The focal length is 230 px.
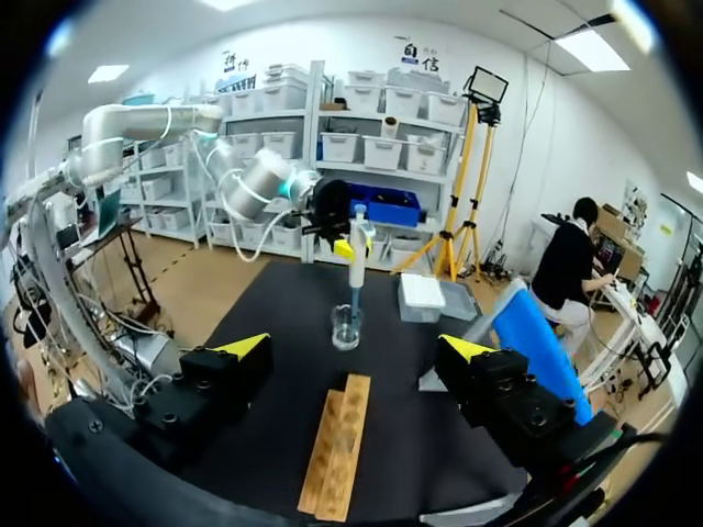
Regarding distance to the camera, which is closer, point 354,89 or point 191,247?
point 354,89

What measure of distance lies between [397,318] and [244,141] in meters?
1.951

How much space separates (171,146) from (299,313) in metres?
2.514

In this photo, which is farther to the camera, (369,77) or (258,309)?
(369,77)

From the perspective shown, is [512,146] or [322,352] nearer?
[322,352]

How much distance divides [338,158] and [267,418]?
1743 millimetres

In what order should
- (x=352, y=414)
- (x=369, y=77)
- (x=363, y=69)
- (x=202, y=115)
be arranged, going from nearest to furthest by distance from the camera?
(x=352, y=414) → (x=202, y=115) → (x=369, y=77) → (x=363, y=69)

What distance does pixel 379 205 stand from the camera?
174.2 centimetres

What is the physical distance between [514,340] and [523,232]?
2655 millimetres

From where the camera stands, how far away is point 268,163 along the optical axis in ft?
1.435

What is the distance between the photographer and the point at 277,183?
0.469 metres

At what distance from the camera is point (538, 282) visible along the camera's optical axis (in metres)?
1.205

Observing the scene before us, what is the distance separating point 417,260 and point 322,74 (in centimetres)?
184.3

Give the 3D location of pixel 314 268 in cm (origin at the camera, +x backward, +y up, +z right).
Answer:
(-74.8, -3.8, -13.6)

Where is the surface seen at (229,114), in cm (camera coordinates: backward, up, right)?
(-157.8, 128.9, -115.5)

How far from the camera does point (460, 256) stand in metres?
1.917

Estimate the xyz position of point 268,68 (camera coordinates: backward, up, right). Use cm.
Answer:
(-132.5, 153.8, -71.7)

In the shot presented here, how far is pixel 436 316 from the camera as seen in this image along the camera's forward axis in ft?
1.814

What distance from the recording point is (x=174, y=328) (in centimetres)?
123.6

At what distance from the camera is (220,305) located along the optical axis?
1.544 meters

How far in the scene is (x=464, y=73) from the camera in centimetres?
153.7

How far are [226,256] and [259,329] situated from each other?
6.599 feet

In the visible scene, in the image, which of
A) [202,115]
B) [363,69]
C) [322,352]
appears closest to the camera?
[322,352]
